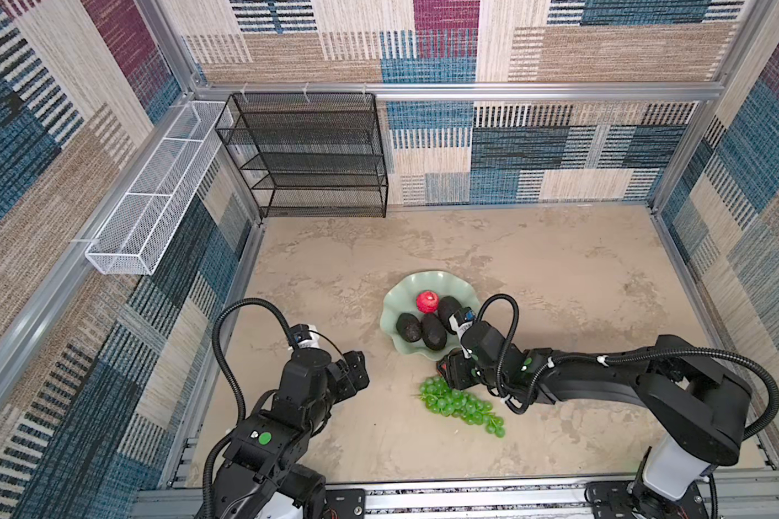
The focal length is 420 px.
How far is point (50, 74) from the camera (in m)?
0.614
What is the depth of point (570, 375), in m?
0.587
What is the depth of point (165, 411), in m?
0.855
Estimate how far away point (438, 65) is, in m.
0.941
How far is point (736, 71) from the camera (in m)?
0.926
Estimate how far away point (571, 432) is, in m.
0.836
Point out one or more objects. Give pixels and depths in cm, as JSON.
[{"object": "white wire mesh basket", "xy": [132, 240], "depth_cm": 71.4}, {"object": "black wire mesh shelf rack", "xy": [300, 154], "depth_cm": 112.7}]
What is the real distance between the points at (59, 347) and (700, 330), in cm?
123.2
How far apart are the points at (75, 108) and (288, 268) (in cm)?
55.6
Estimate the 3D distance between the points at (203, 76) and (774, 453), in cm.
145.8
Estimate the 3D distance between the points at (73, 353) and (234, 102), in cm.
58.9
